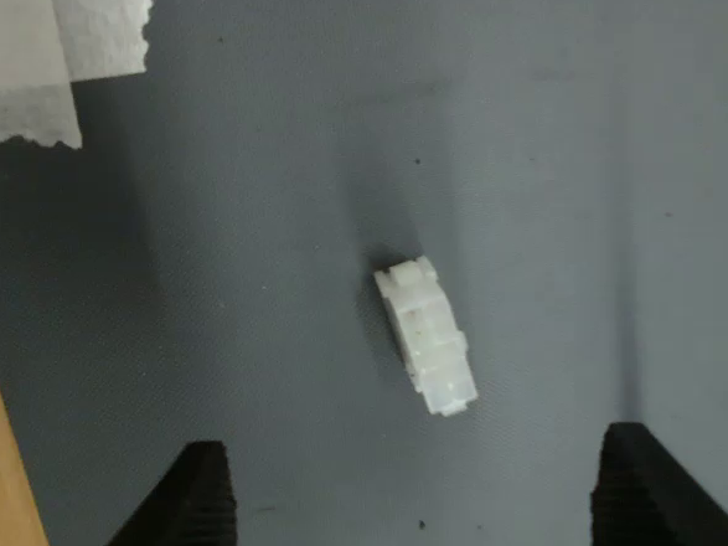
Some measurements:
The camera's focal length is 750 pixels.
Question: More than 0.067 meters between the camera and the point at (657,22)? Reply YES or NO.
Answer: YES

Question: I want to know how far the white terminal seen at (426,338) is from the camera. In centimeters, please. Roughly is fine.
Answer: It's about 14 centimeters away.

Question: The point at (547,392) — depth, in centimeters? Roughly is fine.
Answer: Roughly 17 centimeters.

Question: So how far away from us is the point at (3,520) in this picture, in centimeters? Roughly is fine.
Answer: The depth is 16 centimeters.

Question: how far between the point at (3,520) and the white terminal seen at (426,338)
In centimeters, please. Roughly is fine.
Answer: 10 centimeters or so.

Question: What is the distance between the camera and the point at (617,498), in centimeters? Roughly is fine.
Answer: The depth is 14 centimeters.

